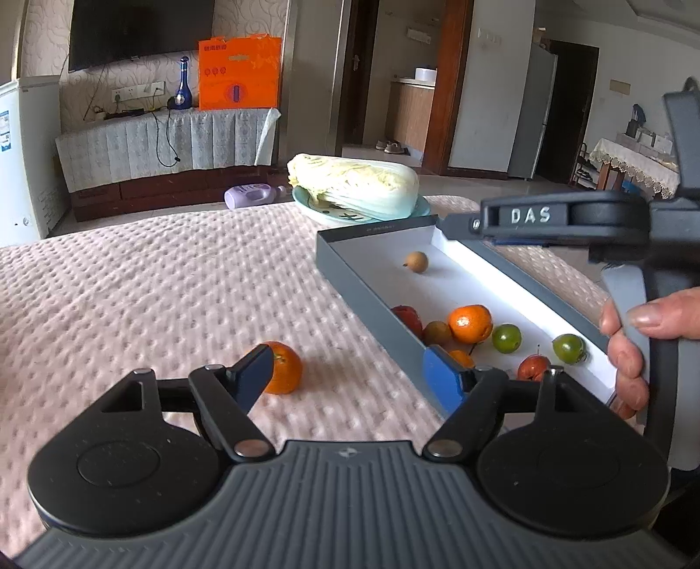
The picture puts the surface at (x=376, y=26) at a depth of nine feet.
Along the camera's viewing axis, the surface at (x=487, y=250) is one foot out.
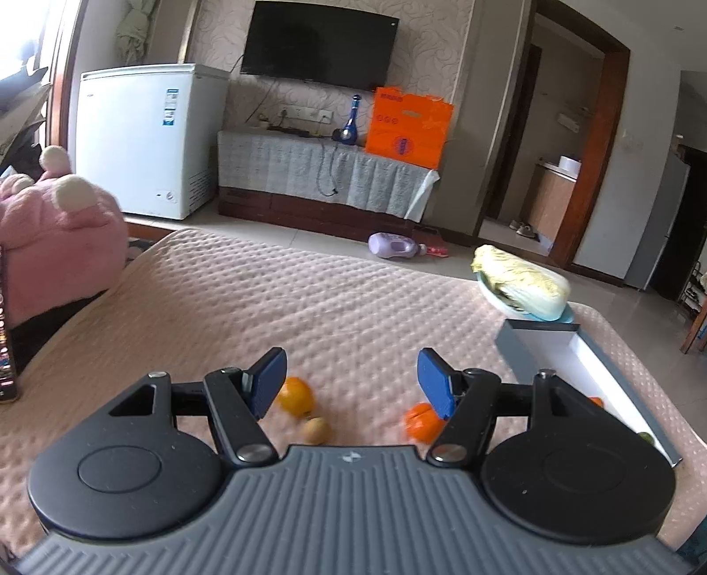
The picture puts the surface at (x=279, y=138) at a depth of five feet.
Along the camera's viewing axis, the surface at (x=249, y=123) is six feet out.
